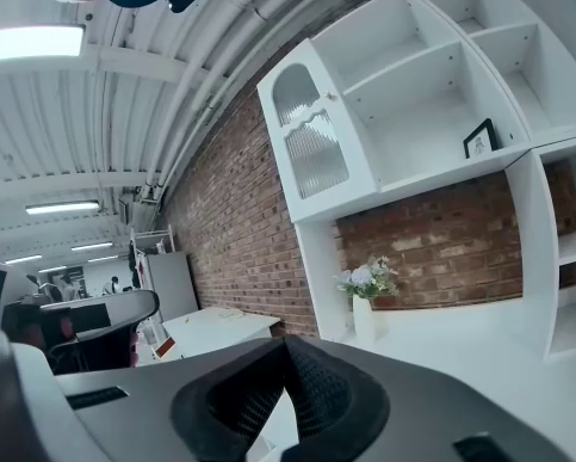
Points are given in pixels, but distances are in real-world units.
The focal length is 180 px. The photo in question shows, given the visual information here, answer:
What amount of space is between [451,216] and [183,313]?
2574mm

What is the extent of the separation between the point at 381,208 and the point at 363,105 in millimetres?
397

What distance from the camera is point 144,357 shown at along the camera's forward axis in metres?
1.868

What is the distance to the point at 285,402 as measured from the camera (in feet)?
1.241

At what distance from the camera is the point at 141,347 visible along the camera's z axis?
2194 mm

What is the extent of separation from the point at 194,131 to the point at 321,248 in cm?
166.5

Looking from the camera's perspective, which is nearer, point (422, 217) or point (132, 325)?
point (132, 325)

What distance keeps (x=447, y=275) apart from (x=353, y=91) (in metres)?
0.713

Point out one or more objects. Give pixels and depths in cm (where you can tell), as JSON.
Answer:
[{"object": "dark office chair", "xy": [88, 324]}, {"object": "lit ceiling panel", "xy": [23, 45]}, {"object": "separate white table", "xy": [214, 328], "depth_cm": 113.0}, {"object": "white bench", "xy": [528, 362]}, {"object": "brick wall", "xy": [227, 221], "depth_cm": 149.4}]

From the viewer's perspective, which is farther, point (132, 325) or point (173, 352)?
point (173, 352)

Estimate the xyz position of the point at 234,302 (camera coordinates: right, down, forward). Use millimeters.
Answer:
(-500, 660, 1547)

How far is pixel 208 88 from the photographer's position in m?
1.131

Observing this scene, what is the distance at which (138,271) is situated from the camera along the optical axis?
6.437 ft

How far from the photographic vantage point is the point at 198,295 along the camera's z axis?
2164 mm

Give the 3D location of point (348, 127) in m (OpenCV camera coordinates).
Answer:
(0.167, -0.289, 0.453)

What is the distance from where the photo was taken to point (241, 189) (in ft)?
4.345

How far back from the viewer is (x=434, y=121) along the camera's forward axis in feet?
1.567

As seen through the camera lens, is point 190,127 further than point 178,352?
Yes
